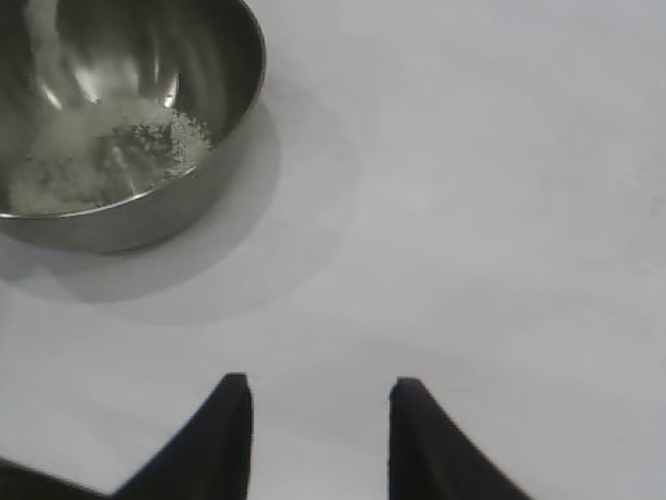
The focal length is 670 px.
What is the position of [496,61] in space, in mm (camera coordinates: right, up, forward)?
(115, 133, 477)

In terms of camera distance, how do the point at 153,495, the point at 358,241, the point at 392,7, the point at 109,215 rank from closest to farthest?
1. the point at 153,495
2. the point at 109,215
3. the point at 358,241
4. the point at 392,7

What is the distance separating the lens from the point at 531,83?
0.46 m

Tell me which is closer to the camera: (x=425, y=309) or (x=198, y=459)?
(x=198, y=459)

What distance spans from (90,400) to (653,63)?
1.379 ft

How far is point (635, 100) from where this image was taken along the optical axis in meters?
0.45

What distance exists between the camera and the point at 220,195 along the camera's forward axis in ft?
1.34

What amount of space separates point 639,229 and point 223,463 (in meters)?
0.36

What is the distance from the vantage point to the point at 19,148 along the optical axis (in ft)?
1.37

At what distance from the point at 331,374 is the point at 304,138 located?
6.53 inches

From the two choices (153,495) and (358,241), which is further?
(358,241)

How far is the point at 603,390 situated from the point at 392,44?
282 millimetres

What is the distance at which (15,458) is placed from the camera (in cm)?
32.0

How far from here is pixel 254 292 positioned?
1.214 feet

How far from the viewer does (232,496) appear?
9.8 cm

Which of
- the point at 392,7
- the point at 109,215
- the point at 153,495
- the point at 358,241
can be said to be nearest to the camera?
the point at 153,495

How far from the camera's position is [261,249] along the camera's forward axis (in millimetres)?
387

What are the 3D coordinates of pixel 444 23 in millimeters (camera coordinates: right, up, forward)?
(82, 168, 502)

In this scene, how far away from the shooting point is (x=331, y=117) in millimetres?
447

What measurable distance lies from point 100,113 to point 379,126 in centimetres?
18.3

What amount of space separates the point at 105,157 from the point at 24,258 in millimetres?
82

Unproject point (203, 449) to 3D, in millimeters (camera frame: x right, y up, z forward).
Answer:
(-17, -27, 91)

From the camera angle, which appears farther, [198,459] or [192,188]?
[192,188]
